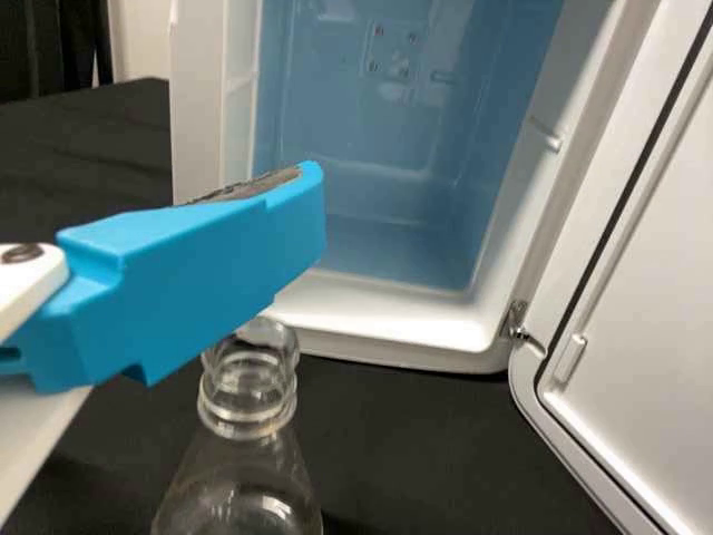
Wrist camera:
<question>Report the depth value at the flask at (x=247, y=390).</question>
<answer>7.1 in or so.</answer>
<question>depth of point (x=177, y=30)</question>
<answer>Point (x=177, y=30) sits about 10.7 in away.</answer>
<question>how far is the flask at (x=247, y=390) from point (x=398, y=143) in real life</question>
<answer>Around 14.6 in.</answer>
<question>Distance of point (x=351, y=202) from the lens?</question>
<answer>20.7 in or so.</answer>
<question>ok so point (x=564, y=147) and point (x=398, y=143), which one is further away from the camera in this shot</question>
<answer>Point (x=398, y=143), I'd say.</answer>
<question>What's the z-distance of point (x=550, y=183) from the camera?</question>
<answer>12.1 in or so.</answer>
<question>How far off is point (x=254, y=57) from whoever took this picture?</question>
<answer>Maybe 13.3 in.</answer>
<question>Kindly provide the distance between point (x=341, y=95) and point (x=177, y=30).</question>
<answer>Roughly 8.7 in.</answer>
